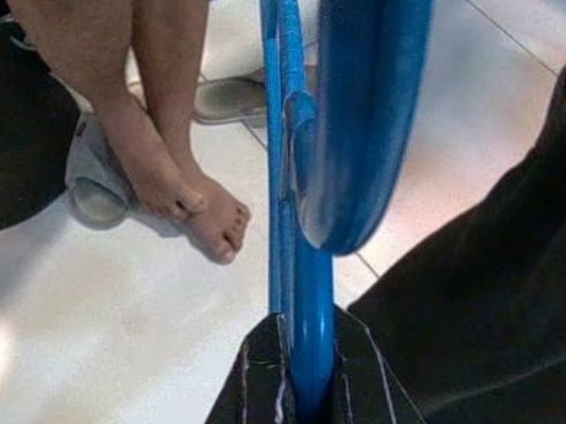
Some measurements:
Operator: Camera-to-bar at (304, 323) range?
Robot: about 8 centimetres
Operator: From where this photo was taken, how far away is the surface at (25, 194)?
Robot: about 82 centimetres
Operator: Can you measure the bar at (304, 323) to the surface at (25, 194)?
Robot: about 83 centimetres
